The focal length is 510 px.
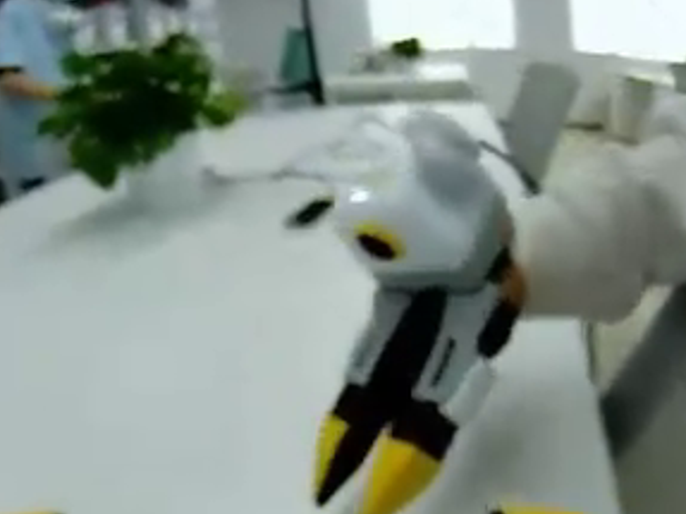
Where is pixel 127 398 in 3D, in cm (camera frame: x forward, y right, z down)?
(37.1, -17.0, 11.3)

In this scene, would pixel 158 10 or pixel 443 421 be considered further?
pixel 158 10

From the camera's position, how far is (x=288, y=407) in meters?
0.357

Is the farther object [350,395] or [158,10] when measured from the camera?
[158,10]

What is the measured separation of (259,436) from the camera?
0.328 meters

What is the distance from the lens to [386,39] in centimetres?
481.1

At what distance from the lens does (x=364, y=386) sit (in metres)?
0.266

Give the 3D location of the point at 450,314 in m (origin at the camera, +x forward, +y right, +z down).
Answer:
(0.252, 0.055, 0.028)

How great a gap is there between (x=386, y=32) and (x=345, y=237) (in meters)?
5.083

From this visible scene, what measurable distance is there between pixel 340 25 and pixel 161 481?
5.209m

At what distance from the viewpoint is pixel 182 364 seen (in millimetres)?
413

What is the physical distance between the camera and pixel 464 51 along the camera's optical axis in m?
4.743

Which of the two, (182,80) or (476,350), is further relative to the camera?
(182,80)

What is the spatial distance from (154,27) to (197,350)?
3.900 metres

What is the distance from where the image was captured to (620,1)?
163.38 inches

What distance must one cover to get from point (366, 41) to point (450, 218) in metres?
5.113

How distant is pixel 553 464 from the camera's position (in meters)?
0.285
